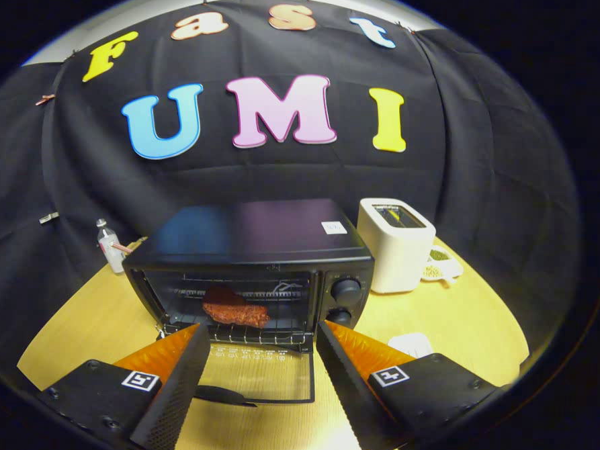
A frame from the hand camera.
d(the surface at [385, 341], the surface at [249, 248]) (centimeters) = 28.1
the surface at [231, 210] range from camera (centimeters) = 37.3
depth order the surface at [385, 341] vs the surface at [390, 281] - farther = surface at [390, 281]
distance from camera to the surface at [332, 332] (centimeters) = 12.3
